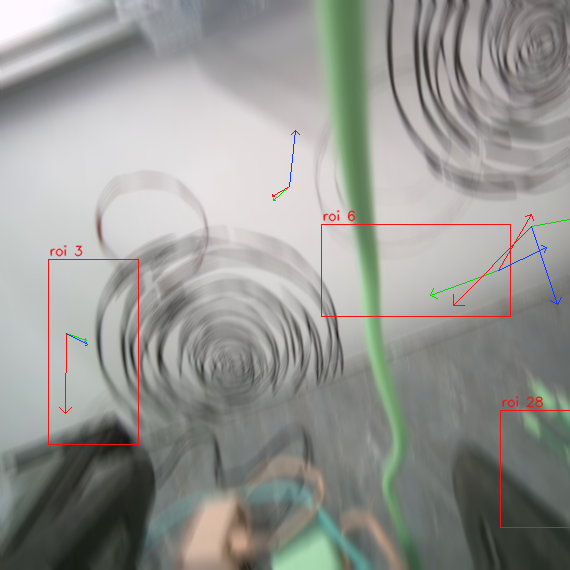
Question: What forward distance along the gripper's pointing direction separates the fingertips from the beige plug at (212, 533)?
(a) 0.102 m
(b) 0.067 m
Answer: b

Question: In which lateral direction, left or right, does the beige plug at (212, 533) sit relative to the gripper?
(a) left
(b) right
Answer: a

